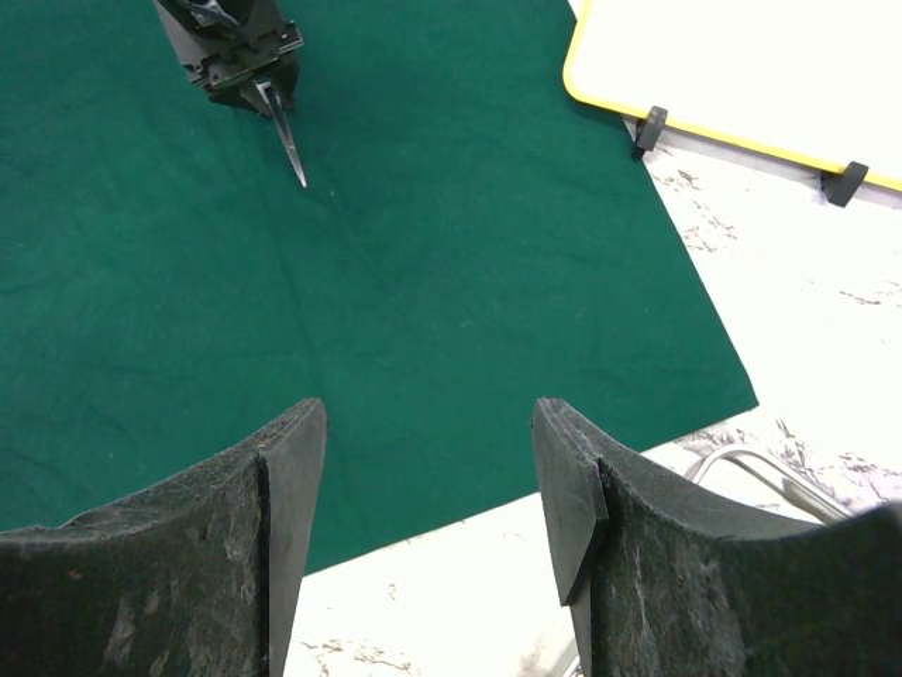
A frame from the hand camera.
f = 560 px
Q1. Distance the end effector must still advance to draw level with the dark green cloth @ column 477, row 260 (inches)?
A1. 9.4 inches

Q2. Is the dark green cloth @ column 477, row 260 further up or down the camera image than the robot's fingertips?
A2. up

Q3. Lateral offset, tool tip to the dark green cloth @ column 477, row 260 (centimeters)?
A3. 2.8 centimeters right

